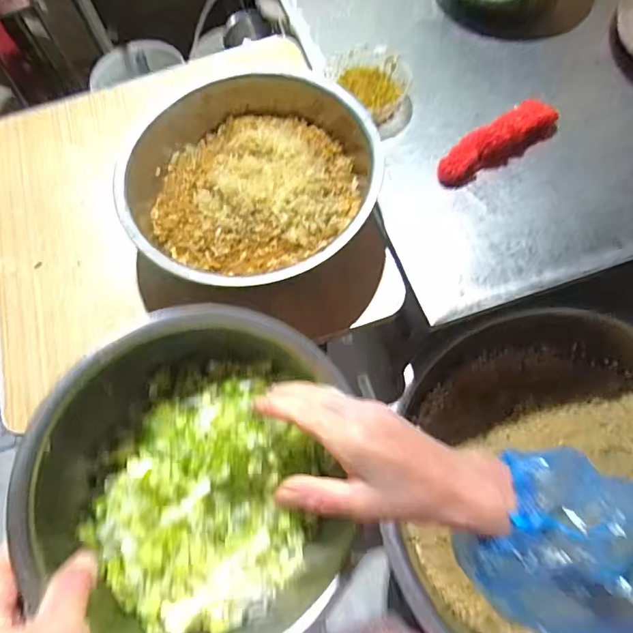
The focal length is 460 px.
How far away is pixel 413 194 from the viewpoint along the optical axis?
0.718 m

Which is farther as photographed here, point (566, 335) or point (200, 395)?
point (566, 335)

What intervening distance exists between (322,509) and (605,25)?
0.965 metres

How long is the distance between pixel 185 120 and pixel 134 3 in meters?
0.893

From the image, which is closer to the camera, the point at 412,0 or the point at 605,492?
the point at 605,492

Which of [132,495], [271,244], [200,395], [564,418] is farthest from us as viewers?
[564,418]

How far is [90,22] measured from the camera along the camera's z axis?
1334 mm

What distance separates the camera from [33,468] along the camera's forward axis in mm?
299

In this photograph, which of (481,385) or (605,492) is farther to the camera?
(481,385)

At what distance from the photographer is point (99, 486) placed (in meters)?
0.369

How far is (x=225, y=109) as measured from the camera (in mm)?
730

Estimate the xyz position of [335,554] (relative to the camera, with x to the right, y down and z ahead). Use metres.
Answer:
(0.016, 0.203, 0.396)

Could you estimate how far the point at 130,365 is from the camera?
401 mm

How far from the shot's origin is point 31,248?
0.747m

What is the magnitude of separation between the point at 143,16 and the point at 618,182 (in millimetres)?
1328

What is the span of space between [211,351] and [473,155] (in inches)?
19.94

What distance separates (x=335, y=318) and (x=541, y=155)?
1.353 feet

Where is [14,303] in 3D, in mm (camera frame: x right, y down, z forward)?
(-460, -20, 708)

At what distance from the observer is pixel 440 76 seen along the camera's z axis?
0.815 meters

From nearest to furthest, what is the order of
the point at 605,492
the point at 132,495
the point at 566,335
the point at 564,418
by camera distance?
the point at 605,492
the point at 132,495
the point at 564,418
the point at 566,335

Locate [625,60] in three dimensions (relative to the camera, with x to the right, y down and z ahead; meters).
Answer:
(0.532, -0.440, 0.798)

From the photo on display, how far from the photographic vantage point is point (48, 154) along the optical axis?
31.80 inches

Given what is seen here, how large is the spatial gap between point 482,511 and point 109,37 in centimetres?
159.2
